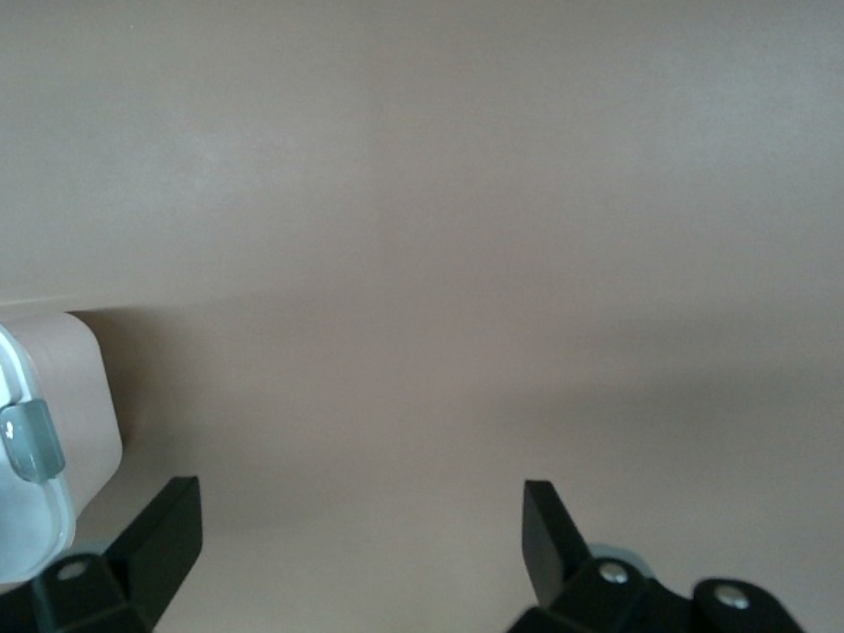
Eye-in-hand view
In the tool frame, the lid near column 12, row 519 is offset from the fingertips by 307 mm to the left, 155 mm down and 267 mm forward.
